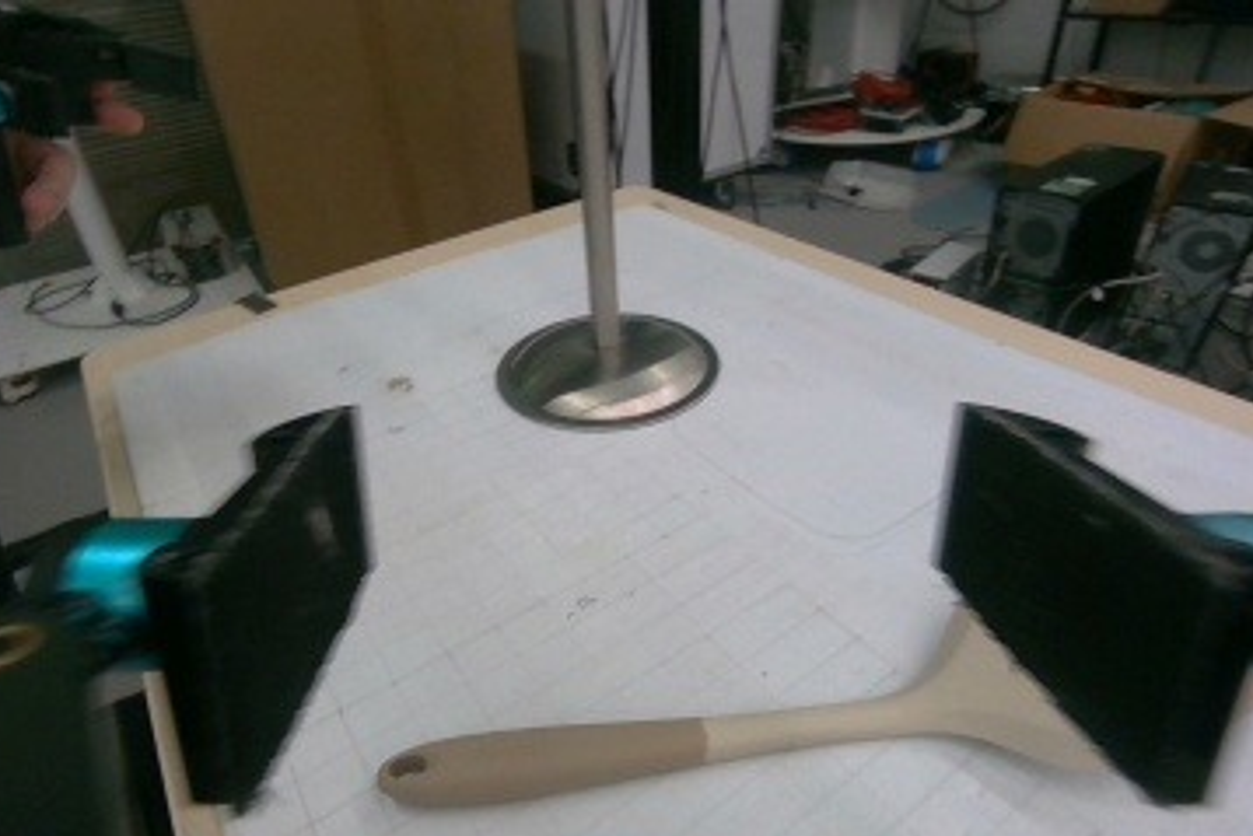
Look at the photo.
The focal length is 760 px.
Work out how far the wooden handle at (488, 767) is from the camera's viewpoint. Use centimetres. From the viewpoint of this photo, the wooden handle at (488, 767) is 26.4cm away.
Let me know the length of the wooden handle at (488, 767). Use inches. Based on the photo, the length of the wooden handle at (488, 767) is estimated at 4.6in.
